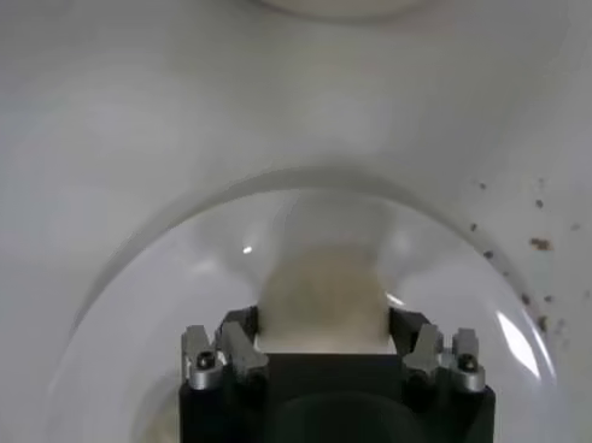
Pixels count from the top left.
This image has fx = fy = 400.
The straight-line distance between the surface at (64, 329) and the surface at (480, 84) is 342 mm.
The straight-line distance between the surface at (498, 379) and the surface at (174, 359) is 212 mm.
The straight-line distance between the surface at (482, 276) and the surface at (59, 237) is 280 mm.
